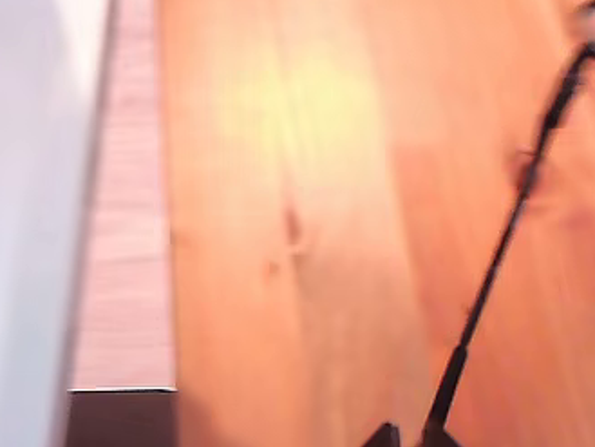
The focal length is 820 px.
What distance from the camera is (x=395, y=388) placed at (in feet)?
0.909

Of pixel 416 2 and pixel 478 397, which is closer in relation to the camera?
pixel 478 397

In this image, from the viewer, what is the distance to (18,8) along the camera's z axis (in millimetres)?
343

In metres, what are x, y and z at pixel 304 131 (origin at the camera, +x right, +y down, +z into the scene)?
(0.003, -0.037, 0.338)

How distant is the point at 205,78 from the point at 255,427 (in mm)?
152

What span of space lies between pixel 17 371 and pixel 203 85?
0.141m

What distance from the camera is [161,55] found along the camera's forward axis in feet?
1.167

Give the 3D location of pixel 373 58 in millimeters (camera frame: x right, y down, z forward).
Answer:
(33, -72, 361)

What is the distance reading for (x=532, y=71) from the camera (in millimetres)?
361

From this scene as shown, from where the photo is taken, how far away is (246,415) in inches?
10.67

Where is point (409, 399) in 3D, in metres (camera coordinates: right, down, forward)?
(0.038, 0.060, 0.275)

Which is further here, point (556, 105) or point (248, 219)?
point (556, 105)

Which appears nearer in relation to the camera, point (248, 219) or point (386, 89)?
point (248, 219)

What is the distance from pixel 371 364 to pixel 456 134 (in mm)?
112

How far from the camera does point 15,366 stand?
0.864ft

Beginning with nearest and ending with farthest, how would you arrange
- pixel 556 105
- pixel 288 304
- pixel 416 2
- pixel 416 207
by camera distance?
pixel 288 304 < pixel 416 207 < pixel 556 105 < pixel 416 2

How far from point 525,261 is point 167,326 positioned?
0.442ft

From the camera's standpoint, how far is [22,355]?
0.871 feet

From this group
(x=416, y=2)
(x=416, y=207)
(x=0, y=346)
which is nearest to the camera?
(x=0, y=346)

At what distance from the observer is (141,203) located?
1.030 feet

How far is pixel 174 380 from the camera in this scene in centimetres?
27.7

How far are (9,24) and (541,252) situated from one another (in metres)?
0.223

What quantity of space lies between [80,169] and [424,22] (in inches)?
6.57
